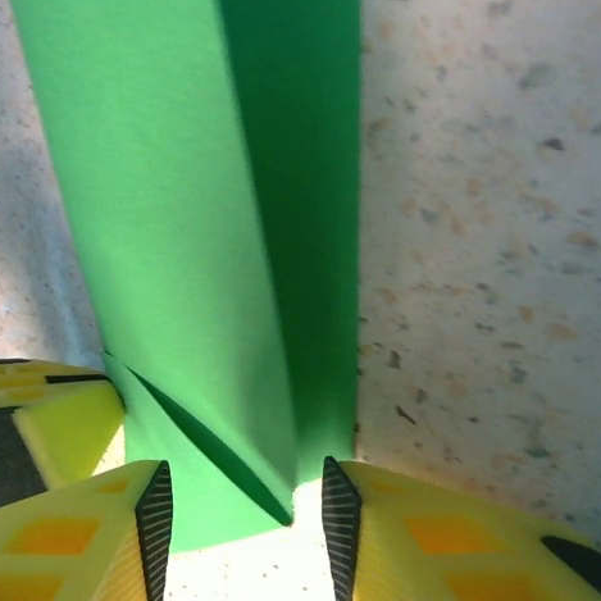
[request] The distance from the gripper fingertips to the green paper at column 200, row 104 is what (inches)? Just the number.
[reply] 2.8
